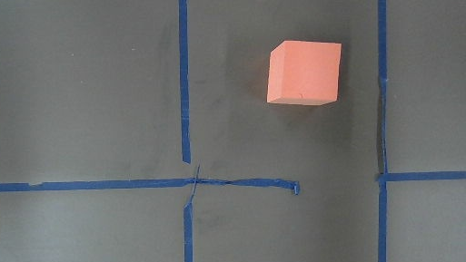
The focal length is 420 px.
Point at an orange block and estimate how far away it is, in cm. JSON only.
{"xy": [303, 75], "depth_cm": 43.9}
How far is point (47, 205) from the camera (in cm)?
50.7
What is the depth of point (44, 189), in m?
0.51
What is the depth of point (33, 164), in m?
0.50
